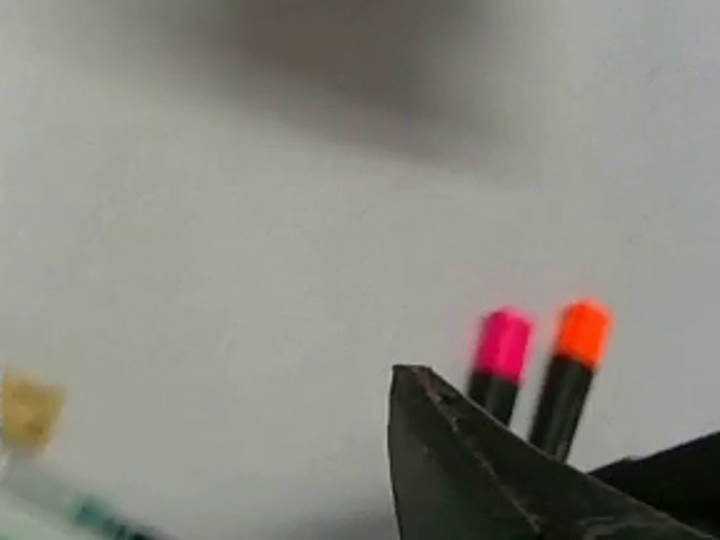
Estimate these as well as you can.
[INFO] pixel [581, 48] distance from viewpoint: 22.9 in.
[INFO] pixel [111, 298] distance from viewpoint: 14.1 in.
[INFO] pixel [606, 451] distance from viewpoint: 22.6 in.
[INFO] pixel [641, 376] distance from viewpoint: 23.8 in.
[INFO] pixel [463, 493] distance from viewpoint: 4.1 in.
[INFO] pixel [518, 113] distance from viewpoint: 21.2 in.
